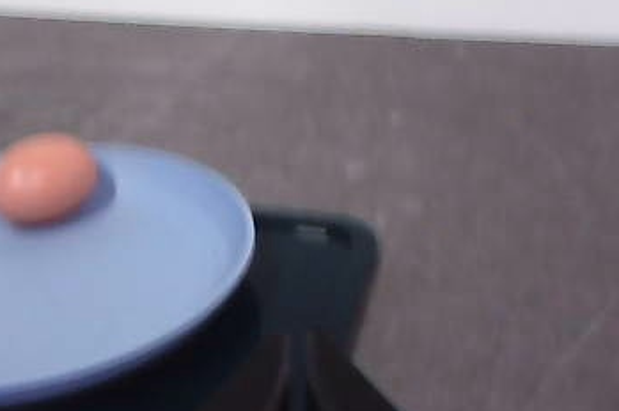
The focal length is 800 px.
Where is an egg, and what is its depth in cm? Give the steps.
Position in the image: (43, 174)
Opposite edges: (41, 135), (41, 222)
Size in pixels = 222 - 135 = 87 px
True size ≈ 4.7 cm
Depth = focal length × true size / size in pixels = 800 × 4.7 / 87 = 43.2 cm
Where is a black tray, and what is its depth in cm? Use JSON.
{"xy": [311, 270], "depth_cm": 38.5}
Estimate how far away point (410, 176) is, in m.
0.478
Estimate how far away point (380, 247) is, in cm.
41.0
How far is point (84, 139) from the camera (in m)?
0.530
